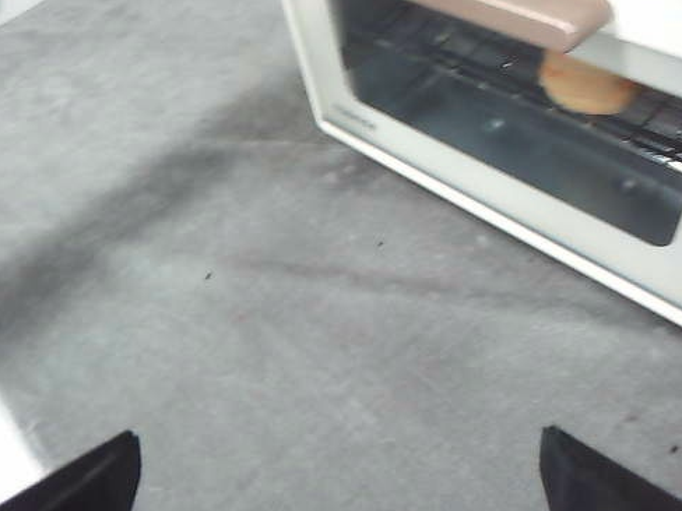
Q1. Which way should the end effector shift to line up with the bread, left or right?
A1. right

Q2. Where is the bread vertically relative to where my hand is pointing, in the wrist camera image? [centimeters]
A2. 5.6 up

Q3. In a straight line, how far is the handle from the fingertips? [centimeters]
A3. 18.9

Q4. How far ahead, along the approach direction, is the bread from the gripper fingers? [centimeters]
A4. 23.6

